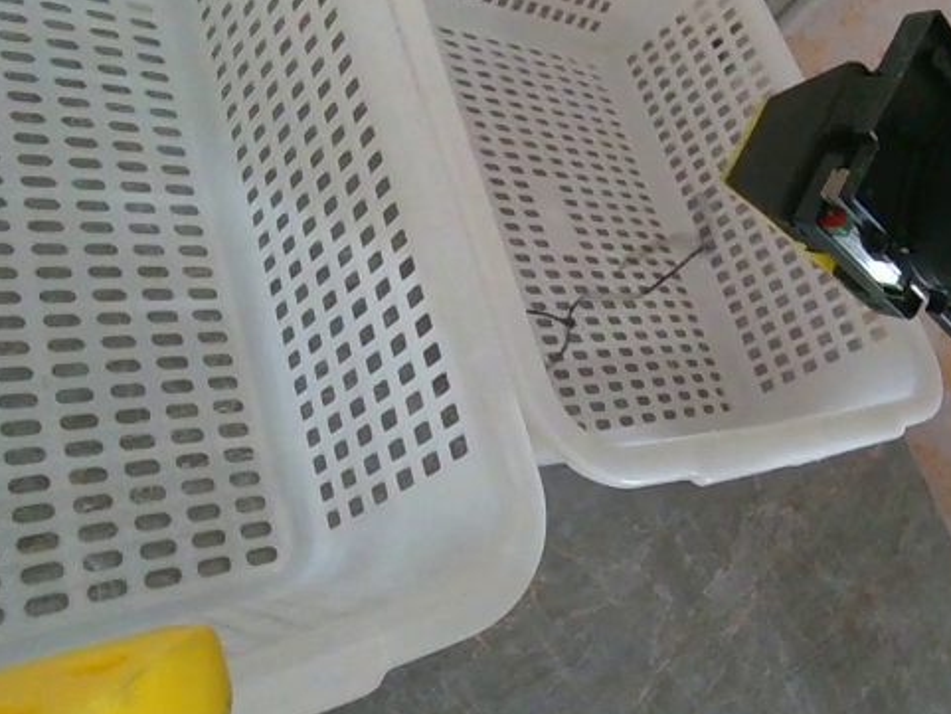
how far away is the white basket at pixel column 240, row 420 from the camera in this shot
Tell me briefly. Looks like 28.7 cm.
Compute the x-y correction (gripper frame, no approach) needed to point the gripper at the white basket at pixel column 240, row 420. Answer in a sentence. You'd move 13.1 cm to the left and 6.8 cm down.
